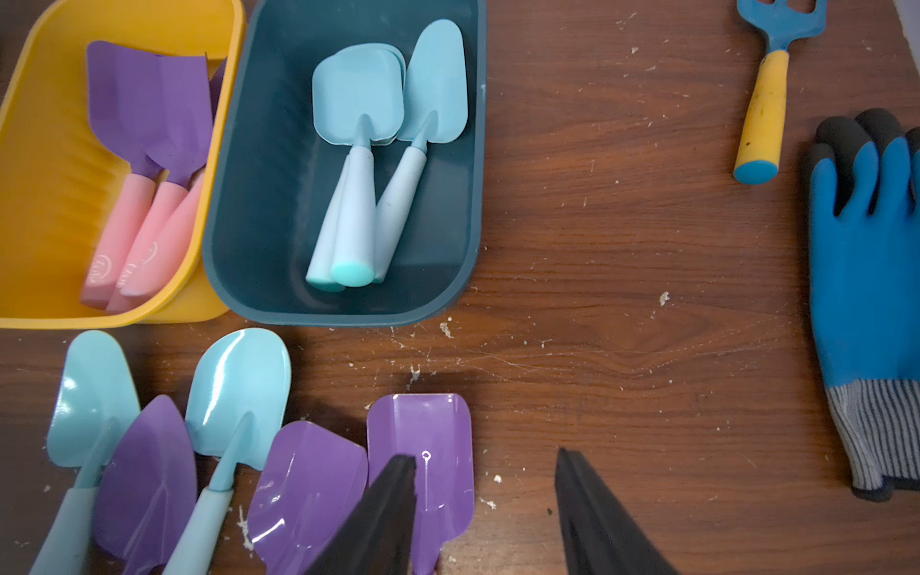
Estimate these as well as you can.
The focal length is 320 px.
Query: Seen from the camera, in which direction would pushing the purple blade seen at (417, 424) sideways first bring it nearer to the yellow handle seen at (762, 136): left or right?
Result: right
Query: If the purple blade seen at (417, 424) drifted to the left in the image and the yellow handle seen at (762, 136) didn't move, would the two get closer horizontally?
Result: no
